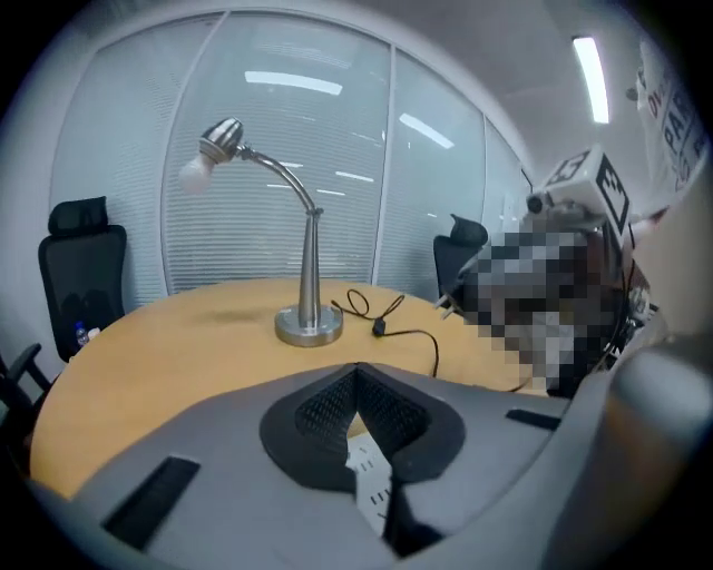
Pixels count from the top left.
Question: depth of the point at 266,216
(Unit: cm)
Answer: Approximately 67.3 centimeters.

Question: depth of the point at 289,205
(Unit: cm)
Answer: Approximately 69.8 centimeters.

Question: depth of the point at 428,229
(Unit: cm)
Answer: Approximately 104.9 centimeters.

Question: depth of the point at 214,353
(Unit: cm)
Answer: Approximately 23.3 centimeters.

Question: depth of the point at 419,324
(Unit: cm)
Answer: Approximately 43.7 centimeters.

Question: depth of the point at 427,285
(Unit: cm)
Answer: Approximately 118.3 centimeters.

